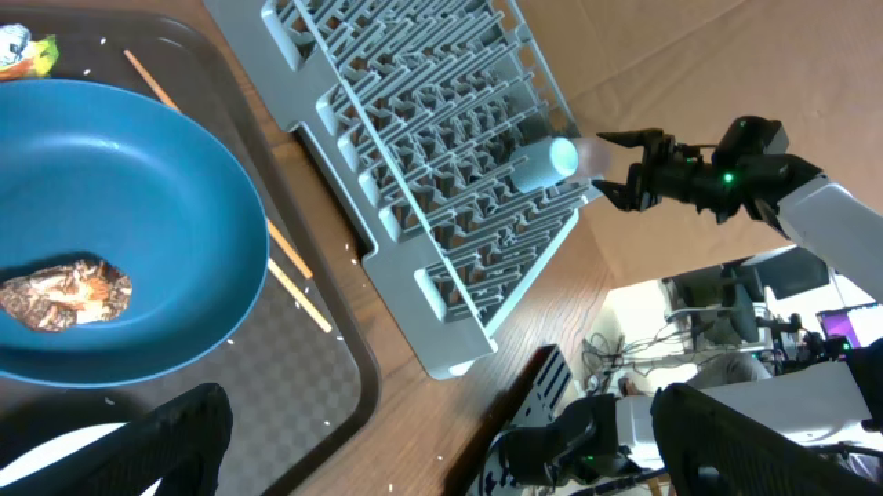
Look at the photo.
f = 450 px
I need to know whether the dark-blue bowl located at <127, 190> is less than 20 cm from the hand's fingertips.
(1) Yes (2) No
(2)
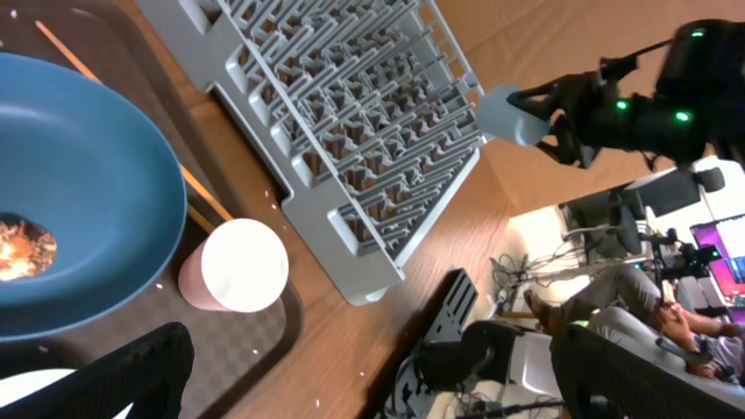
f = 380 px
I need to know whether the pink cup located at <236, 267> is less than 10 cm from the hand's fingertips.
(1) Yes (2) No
(2)
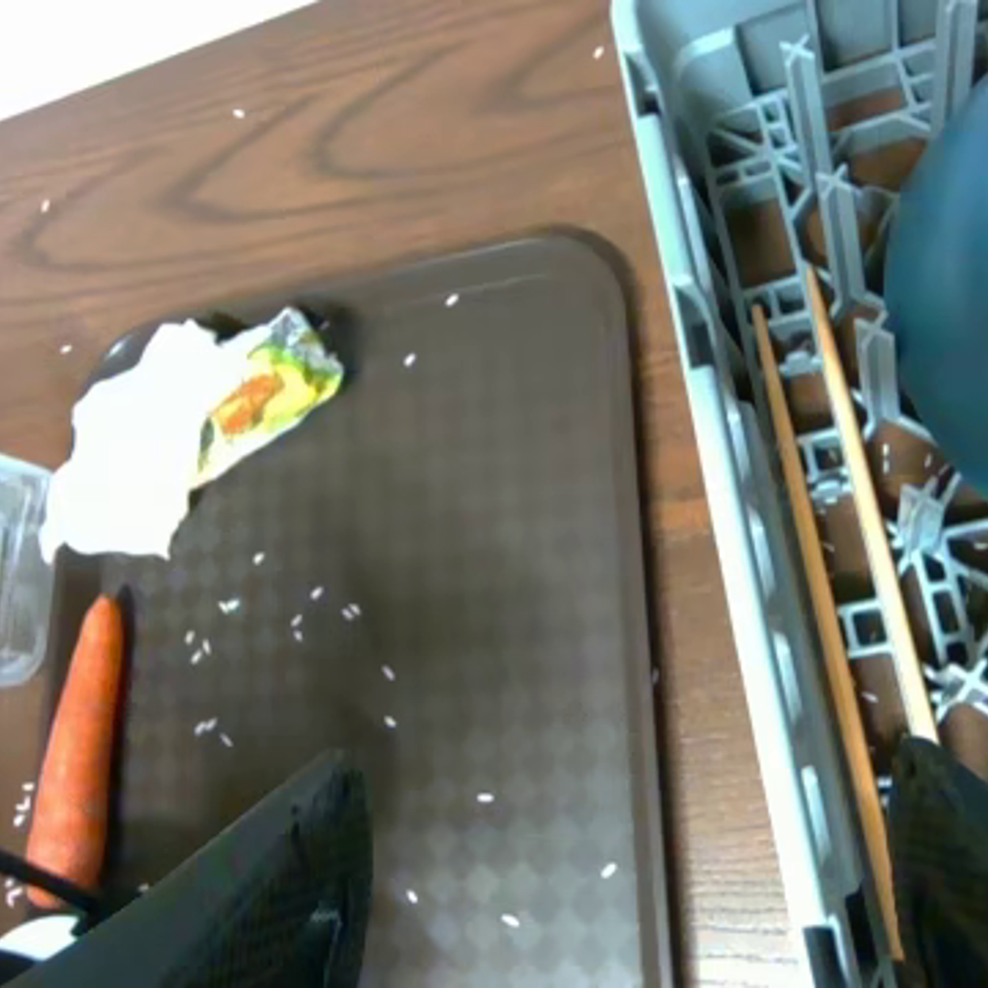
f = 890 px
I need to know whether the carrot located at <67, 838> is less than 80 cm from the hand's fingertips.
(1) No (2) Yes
(2)
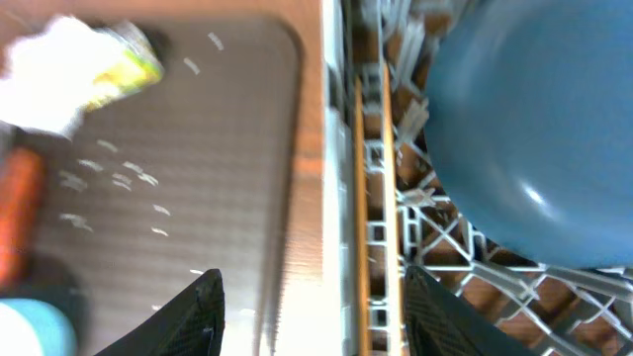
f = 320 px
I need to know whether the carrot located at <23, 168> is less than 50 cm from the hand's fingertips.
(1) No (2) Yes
(2)
